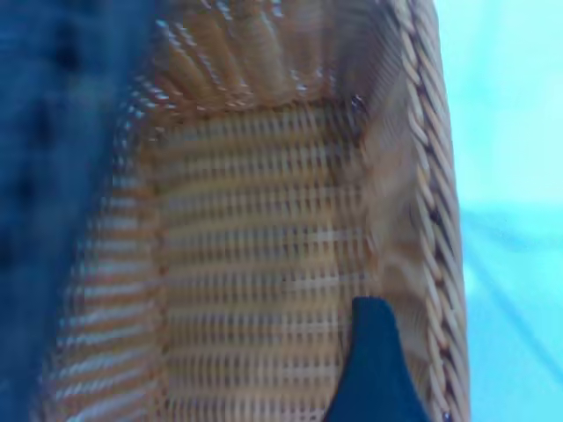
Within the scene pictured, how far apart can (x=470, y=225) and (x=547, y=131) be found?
6.1 centimetres

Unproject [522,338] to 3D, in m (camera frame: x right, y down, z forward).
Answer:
(0.118, 0.061, 0.273)

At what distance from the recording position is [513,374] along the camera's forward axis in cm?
27.2

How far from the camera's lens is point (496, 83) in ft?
0.928

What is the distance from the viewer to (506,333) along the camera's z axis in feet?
0.901

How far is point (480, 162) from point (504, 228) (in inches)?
1.42

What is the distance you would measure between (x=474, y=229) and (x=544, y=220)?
34 mm

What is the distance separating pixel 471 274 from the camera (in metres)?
0.281

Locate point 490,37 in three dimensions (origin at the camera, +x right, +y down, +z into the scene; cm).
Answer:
(10.6, -9.4, 28.4)

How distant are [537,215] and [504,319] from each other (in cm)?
5.5

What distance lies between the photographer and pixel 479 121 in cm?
28.4

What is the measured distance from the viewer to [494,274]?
0.278 m

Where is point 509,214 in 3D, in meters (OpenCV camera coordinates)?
(0.114, -0.001, 0.278)

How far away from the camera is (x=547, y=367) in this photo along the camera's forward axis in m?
0.269

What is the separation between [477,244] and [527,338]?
0.052m

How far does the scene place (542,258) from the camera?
0.896 ft

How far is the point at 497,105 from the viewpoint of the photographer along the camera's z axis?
11.11 inches

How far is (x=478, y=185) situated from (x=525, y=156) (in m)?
0.027
